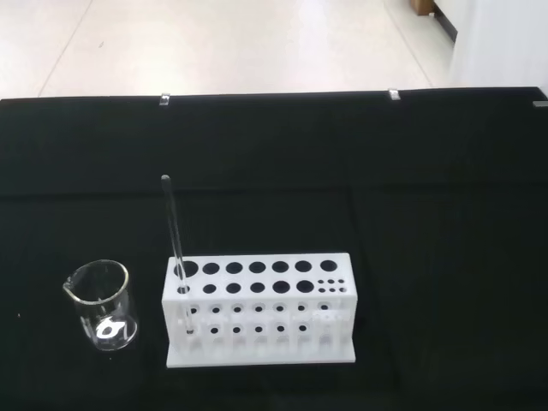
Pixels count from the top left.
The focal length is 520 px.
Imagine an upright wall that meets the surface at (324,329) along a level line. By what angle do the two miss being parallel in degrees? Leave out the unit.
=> 11
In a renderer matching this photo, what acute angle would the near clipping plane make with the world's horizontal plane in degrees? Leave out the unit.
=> 49
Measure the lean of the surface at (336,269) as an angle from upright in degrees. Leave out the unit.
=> 87
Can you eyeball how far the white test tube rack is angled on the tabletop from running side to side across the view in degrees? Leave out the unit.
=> 2
